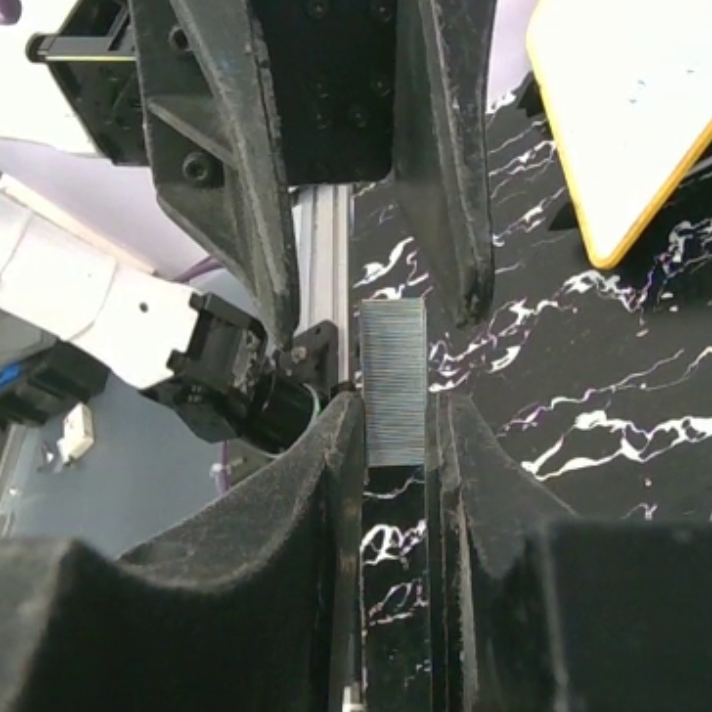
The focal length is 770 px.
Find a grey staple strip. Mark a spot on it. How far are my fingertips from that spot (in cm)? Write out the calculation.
Where the fingertips would meet: at (399, 406), depth ≈ 14.9 cm
Grey staple strip: at (394, 323), depth ≈ 14.8 cm
Ahead = object depth - fingertip depth = 14.8 - 14.9 = -0.1 cm
Right of the fingertips ≈ -0.1 cm
Down from the fingertips ≈ -1.6 cm
Distance = √(ahead² + right² + down²) = √((-0.1)² + (-0.1)² + (-1.6)²) = 1.6 cm
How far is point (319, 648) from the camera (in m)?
0.073
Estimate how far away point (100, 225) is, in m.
0.858
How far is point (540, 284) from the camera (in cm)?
55.5
